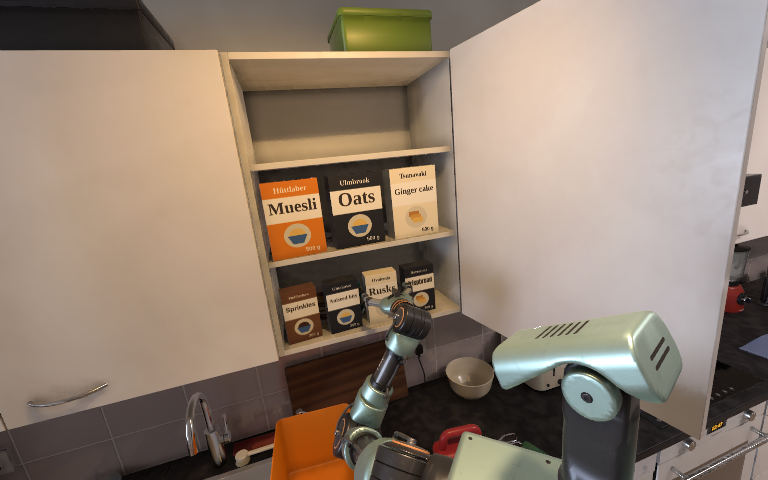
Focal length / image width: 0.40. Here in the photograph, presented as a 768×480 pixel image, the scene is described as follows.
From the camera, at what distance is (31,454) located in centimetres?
107.3

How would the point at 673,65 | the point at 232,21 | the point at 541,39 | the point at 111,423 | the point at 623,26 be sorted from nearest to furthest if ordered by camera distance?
the point at 673,65, the point at 623,26, the point at 541,39, the point at 232,21, the point at 111,423

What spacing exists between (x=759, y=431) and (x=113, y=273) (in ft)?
7.486

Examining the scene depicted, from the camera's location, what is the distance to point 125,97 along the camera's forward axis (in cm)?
69.0

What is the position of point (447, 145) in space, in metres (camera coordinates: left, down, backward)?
(-0.193, -0.287, -0.990)

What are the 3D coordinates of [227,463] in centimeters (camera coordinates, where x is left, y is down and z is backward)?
(56.8, 81.1, -118.2)

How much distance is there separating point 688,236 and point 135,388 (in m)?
1.192

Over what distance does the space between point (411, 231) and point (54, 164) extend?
846mm

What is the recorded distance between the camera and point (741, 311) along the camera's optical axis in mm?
1789

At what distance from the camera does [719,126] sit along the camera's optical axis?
17.90 inches

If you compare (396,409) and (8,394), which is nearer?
(8,394)

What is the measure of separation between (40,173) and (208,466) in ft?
3.558

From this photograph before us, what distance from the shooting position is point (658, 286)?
0.558m

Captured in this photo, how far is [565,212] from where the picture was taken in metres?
0.681

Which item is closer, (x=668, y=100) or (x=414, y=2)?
(x=668, y=100)

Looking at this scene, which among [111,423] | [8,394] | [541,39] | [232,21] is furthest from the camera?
[111,423]

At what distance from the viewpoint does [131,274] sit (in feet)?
2.484

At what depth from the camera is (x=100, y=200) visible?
2.335 ft

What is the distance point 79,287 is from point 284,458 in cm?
79.6

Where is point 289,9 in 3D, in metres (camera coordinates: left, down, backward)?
(0.305, -0.745, -1.052)

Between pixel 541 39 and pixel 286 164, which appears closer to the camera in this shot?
pixel 541 39

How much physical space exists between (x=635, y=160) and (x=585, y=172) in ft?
0.281

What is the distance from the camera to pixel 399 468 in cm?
46.4
